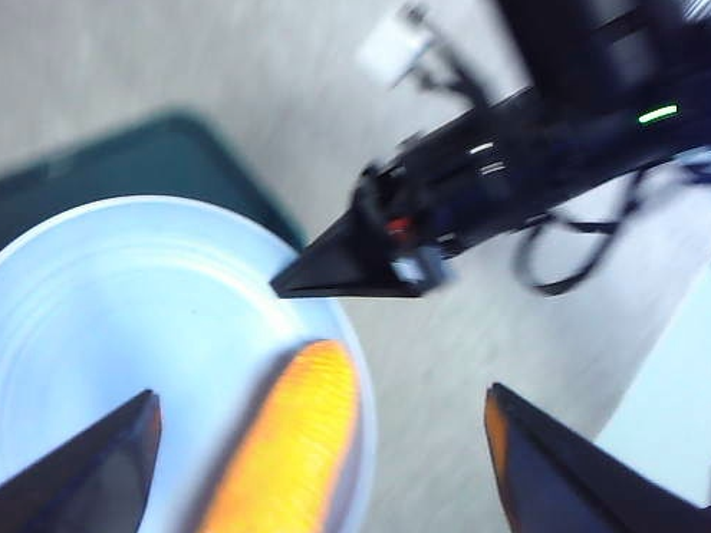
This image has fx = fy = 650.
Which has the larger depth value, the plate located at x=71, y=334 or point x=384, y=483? Point x=384, y=483.
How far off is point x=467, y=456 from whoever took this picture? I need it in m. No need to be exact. 0.50 m.
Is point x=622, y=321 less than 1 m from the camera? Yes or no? Yes.
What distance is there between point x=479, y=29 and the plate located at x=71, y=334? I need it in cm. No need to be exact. 70 cm.
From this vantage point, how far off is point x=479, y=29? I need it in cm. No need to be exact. 84 cm.
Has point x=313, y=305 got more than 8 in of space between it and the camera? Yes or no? Yes.
